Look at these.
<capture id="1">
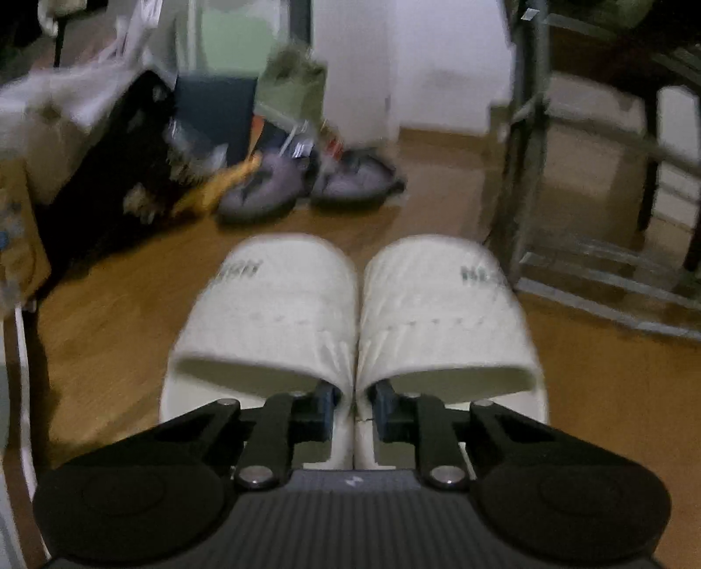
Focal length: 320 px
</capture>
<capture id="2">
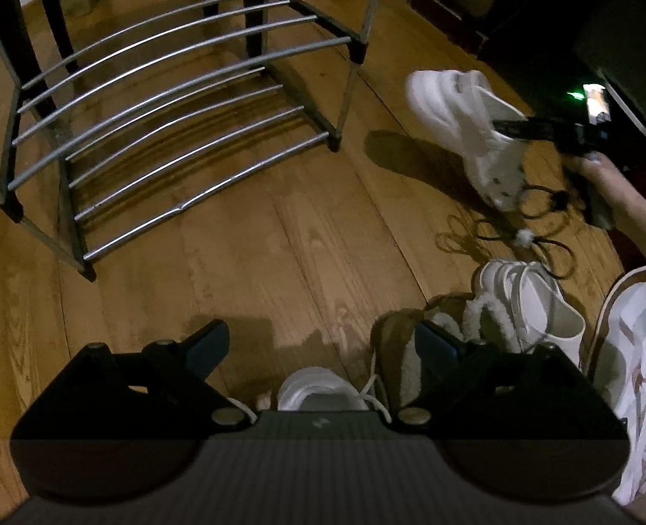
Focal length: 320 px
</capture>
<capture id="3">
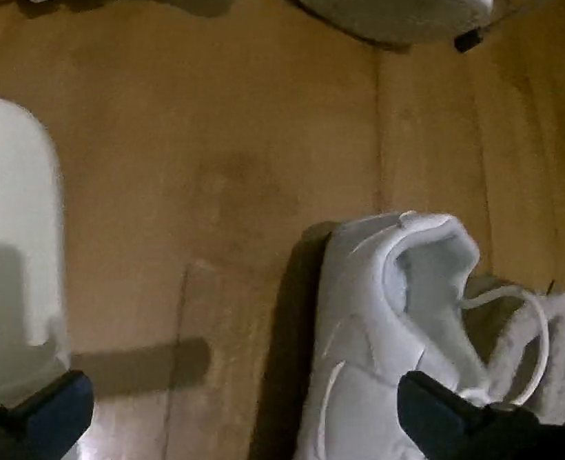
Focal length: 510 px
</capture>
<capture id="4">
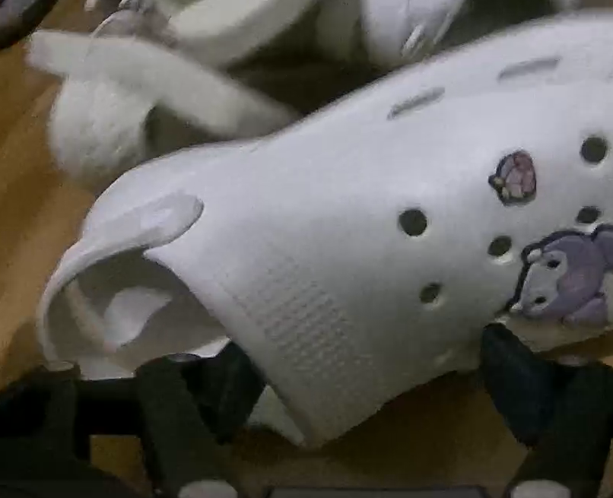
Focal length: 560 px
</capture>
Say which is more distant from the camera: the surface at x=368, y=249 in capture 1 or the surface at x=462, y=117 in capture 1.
The surface at x=462, y=117 in capture 1.
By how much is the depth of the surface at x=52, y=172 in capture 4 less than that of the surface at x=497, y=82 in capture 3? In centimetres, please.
14 centimetres.
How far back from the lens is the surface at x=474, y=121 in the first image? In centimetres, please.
~151 centimetres.
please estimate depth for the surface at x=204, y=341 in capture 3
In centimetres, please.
~28 centimetres.
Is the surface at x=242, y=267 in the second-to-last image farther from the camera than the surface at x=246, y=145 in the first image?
No.
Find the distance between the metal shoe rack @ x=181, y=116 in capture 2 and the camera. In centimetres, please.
~47 centimetres.
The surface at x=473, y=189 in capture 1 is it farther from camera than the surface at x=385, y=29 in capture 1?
No.
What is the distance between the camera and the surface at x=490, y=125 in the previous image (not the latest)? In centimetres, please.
~51 centimetres.
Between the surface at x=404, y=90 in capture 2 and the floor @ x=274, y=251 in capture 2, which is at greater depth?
The surface at x=404, y=90 in capture 2.
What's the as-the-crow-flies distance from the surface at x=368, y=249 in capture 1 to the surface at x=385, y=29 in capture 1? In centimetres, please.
~178 centimetres.
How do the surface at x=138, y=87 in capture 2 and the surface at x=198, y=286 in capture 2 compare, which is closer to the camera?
The surface at x=198, y=286 in capture 2.
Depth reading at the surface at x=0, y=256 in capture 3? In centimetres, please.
~20 centimetres.
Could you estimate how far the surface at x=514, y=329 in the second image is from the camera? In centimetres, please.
~32 centimetres.
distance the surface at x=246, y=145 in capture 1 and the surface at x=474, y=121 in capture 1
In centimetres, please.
~142 centimetres.
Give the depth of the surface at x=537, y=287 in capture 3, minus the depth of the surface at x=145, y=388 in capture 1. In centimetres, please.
28 centimetres.
